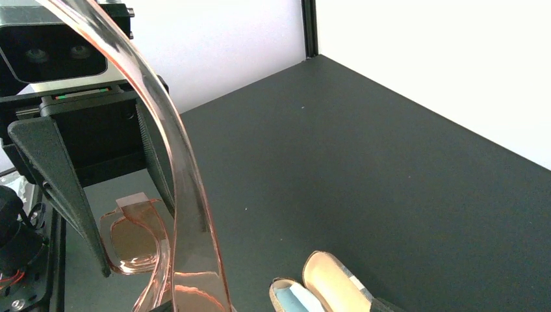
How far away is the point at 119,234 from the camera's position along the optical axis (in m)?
0.173

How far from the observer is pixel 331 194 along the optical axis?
46.1 cm

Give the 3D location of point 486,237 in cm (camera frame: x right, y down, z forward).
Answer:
(28.3, 10.7, 36.8)

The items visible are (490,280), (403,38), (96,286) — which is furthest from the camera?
(403,38)

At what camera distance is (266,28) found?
754 mm

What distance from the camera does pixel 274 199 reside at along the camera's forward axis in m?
0.472

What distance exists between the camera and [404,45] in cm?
57.2

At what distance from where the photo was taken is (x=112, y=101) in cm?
17.1

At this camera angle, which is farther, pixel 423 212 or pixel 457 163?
pixel 457 163

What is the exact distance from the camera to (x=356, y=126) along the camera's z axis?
57.1 centimetres

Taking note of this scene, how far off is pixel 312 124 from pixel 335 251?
0.950ft

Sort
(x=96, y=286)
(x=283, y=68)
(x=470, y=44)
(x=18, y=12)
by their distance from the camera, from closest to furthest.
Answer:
(x=18, y=12) → (x=96, y=286) → (x=470, y=44) → (x=283, y=68)

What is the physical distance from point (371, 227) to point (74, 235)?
19.38 inches

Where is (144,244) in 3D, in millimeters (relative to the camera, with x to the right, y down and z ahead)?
(-78, 53, 171)

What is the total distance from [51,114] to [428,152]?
51.9cm

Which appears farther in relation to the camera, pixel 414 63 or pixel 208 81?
pixel 208 81

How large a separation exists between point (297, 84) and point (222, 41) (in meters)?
0.218

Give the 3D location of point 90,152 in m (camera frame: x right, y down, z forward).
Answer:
(-0.121, -0.003, 0.186)

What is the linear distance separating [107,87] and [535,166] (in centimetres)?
58.1

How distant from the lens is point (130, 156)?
8.03 inches

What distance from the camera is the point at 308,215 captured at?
1.435 feet

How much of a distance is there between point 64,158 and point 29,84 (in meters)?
0.046
